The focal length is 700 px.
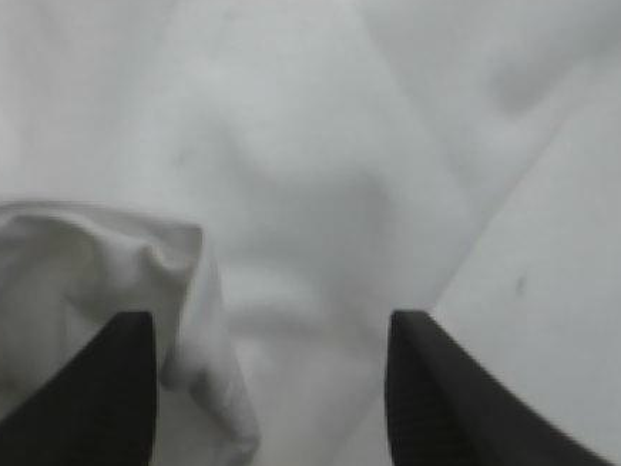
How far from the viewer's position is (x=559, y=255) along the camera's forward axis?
18.3cm

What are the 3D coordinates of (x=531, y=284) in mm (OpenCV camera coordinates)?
(55, 13, 183)

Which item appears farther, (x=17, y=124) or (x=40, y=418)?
(x=17, y=124)

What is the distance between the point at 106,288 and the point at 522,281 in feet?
0.335

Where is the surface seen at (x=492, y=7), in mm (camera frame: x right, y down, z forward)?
(43, -54, 168)

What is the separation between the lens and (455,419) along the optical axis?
88 millimetres

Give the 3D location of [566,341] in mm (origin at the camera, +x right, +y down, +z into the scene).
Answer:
(65, 27, 188)

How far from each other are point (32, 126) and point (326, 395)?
0.305ft

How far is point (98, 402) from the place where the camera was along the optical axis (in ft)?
0.287

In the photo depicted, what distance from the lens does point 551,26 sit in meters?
0.171

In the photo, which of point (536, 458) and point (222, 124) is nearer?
point (536, 458)

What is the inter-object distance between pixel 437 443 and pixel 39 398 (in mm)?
51

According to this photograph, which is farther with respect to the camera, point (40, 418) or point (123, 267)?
point (123, 267)

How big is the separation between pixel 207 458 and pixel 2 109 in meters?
0.089

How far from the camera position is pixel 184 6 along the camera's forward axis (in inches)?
6.14

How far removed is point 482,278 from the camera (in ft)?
0.591

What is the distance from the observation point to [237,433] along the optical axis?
0.159m

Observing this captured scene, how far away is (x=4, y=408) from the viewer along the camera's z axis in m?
0.149

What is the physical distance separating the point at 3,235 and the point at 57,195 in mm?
15

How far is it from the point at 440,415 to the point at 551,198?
101 mm

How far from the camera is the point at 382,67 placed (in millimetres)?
165
